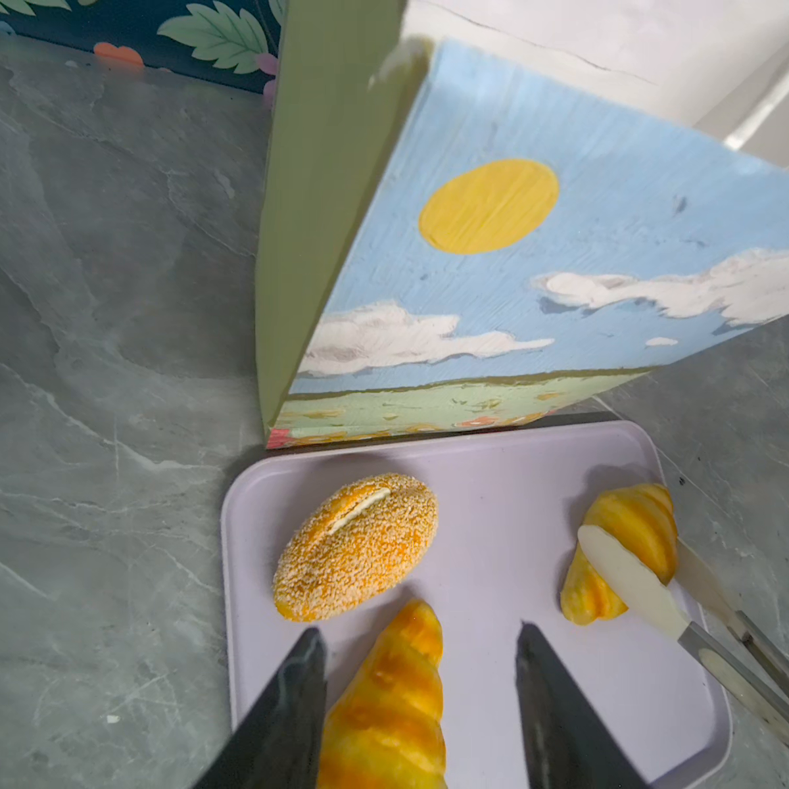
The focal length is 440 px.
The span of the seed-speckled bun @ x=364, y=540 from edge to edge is 0.060 m.
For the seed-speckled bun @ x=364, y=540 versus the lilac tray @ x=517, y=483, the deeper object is the lilac tray.
